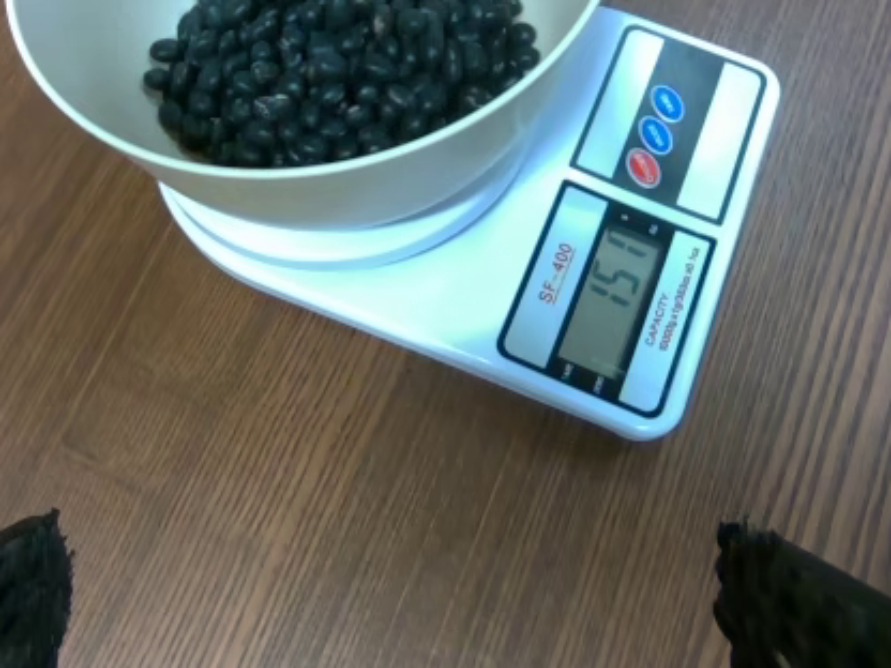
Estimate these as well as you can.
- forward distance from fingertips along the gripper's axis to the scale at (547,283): 0.141 meters
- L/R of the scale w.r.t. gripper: right
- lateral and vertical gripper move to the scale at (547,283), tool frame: right 0.046 meters, down 0.020 meters
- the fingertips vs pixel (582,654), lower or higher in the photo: higher
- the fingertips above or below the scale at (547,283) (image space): below
